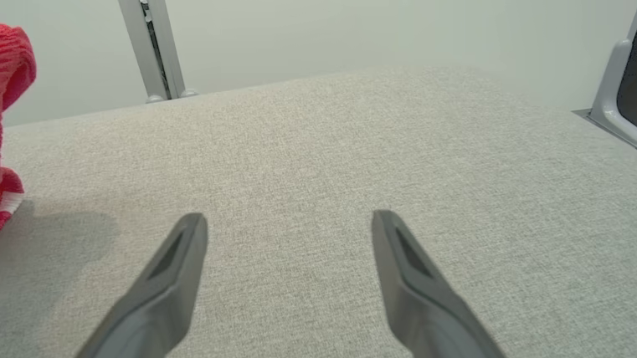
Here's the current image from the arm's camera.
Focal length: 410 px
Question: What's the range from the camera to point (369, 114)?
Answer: Roughly 0.398 m.

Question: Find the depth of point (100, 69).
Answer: 0.763 m or so.

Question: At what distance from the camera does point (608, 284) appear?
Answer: Looks like 0.237 m.

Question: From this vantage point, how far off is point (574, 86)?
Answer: 1.037 m or so.

